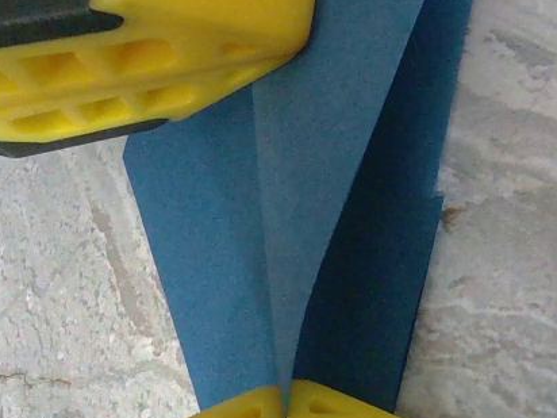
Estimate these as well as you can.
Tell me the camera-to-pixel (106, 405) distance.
13.0 centimetres.
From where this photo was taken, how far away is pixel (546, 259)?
8.3 centimetres.
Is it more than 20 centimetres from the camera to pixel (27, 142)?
No.
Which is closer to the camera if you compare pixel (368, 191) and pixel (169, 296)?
Pixel (368, 191).
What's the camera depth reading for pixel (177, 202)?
13.1 centimetres.
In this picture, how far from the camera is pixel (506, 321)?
8.4 centimetres.
